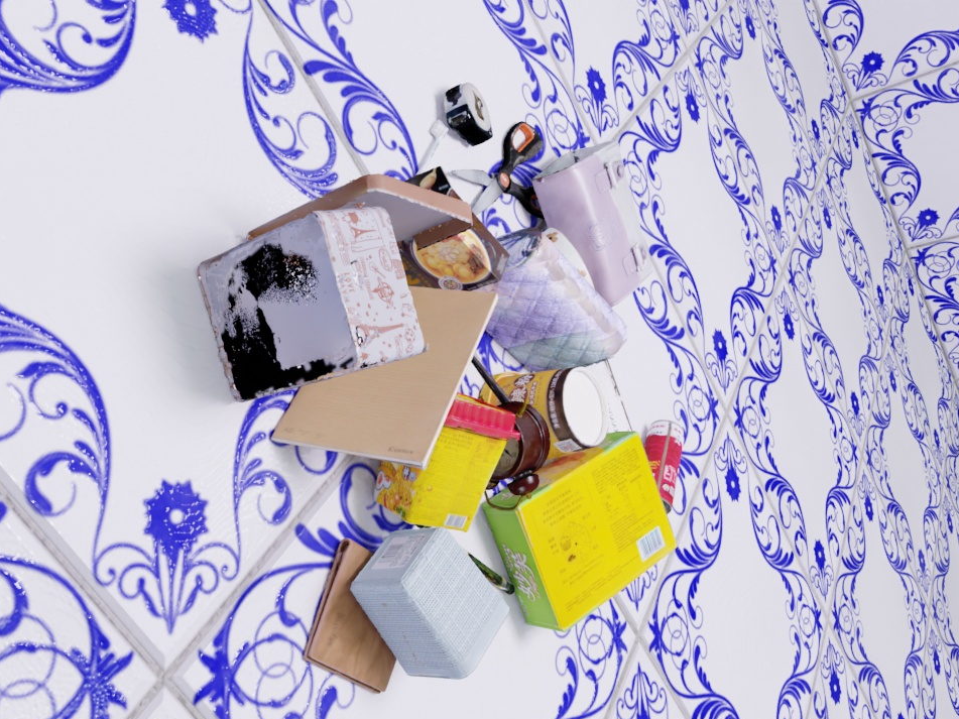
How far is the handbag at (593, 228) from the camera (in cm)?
124.1
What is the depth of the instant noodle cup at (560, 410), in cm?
106.6
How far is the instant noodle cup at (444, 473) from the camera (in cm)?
89.7
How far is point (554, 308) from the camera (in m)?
1.043
